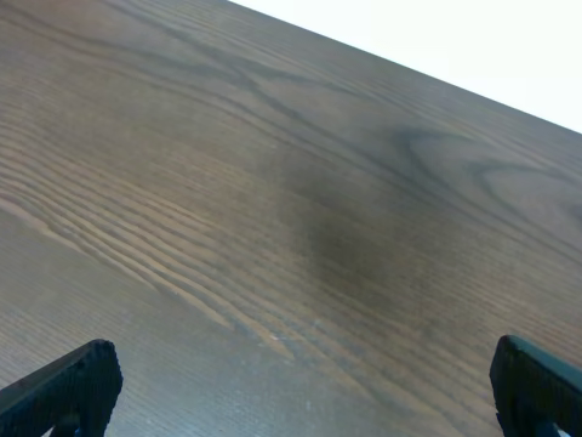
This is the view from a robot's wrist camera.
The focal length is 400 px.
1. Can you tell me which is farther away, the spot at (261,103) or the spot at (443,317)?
the spot at (261,103)
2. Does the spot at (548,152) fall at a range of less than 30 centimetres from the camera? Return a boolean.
false
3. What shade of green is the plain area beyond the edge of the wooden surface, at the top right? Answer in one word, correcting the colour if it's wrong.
White
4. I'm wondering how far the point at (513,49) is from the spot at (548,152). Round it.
~12 centimetres
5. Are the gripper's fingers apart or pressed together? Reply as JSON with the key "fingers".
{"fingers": "apart"}
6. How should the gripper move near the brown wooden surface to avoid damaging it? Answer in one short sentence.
Keep the fingertips just clear of the wood so they don't scratch it.
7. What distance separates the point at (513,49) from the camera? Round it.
~38 centimetres
